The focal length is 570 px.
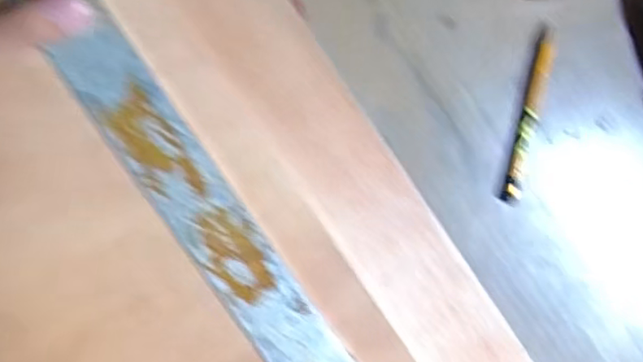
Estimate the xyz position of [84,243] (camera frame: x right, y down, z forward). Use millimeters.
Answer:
(-122, 31, 309)

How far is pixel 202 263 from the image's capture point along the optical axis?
311mm

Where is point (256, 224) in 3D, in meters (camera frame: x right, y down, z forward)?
(-0.034, 0.021, 0.309)

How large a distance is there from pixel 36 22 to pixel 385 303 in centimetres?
23.1

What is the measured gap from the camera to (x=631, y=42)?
0.312 m

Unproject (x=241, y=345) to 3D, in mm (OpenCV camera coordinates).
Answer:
(-42, 87, 322)

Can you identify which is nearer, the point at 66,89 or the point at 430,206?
the point at 66,89

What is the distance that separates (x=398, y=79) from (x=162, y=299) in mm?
176

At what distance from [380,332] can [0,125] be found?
223 millimetres

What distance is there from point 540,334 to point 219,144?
0.712 ft

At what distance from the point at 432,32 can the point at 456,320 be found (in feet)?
0.543

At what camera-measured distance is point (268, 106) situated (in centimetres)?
30.3

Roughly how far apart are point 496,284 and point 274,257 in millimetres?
130

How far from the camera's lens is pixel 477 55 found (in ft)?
1.024

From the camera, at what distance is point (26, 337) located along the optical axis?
0.318m

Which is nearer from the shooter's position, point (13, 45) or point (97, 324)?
point (13, 45)

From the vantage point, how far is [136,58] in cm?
29.2

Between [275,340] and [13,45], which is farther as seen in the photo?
[275,340]

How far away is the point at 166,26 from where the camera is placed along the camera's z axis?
0.960 ft

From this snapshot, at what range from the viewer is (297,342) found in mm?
319

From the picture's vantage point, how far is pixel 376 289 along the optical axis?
0.320 meters
